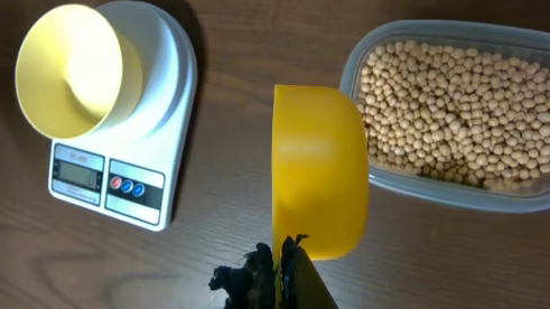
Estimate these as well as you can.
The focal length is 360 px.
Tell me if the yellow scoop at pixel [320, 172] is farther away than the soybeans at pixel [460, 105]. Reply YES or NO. NO
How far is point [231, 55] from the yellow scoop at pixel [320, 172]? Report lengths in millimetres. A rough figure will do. The segment joining point [231, 55] and the yellow scoop at pixel [320, 172] has a length of 276 mm.
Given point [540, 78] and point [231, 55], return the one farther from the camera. Ranking point [540, 78] and point [231, 55] by depth, the farther comes out as point [231, 55].
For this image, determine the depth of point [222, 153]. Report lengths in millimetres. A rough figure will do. From the viewpoint of this photo, point [222, 153] is 360 mm away.
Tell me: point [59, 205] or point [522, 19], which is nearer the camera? Of point [522, 19] and point [59, 205], the one nearer the lens is point [522, 19].
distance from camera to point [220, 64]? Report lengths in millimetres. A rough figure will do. The camera depth at point [220, 64] is 360 mm.
